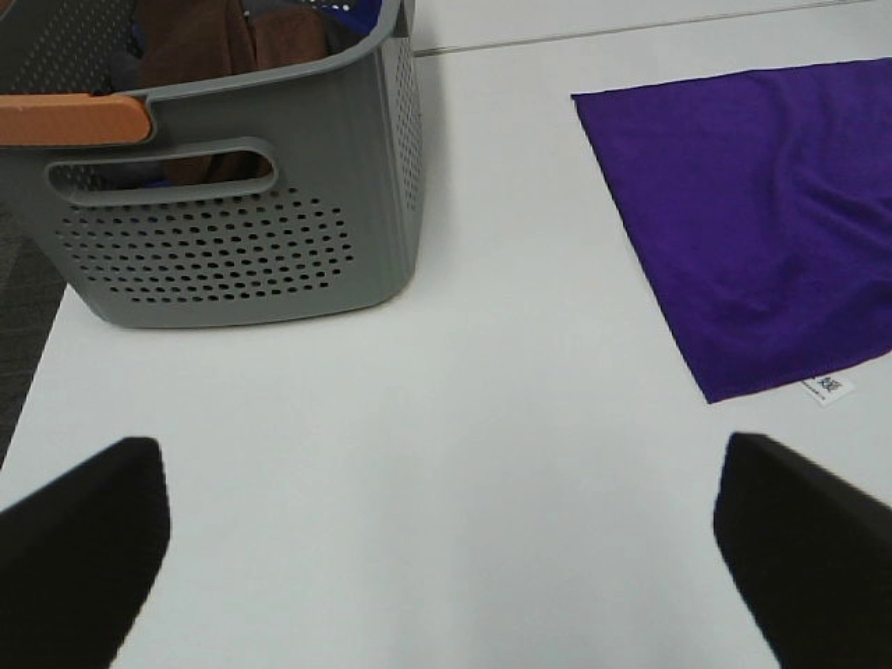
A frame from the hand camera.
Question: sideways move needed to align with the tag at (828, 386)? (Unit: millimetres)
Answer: That's 237 millimetres to the right.

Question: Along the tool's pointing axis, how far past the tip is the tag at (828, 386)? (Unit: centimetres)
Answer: 27.0 centimetres forward.

